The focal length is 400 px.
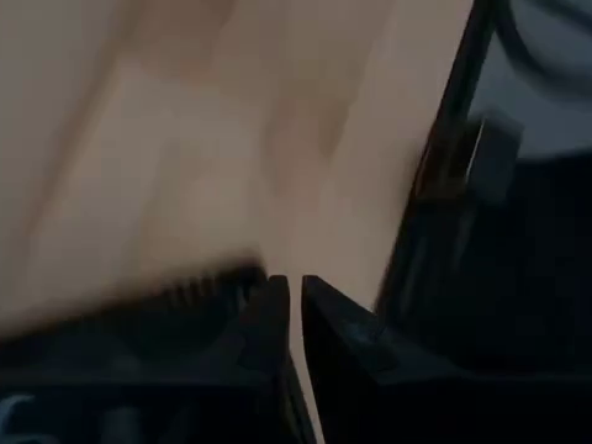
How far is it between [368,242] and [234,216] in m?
0.09

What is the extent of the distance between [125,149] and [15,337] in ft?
0.39

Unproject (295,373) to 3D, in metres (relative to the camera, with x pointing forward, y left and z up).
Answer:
(0.245, 0.001, -0.093)

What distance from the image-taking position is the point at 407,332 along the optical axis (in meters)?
0.26

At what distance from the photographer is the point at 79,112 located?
0.22 metres

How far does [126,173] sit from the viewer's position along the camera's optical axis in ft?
0.74

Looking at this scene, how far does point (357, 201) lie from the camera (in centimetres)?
26.4

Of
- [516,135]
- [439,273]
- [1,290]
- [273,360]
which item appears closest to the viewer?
[273,360]

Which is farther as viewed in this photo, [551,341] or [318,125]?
[551,341]

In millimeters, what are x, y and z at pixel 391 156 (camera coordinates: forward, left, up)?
(273, -63, 44)

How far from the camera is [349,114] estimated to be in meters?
0.27

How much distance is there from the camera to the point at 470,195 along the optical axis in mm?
236

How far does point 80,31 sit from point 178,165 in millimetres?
98

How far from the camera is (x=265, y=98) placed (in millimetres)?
254

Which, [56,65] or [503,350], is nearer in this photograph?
[56,65]

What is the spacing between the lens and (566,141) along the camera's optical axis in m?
0.32

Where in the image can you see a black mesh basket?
[112,339]

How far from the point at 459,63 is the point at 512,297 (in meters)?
0.17
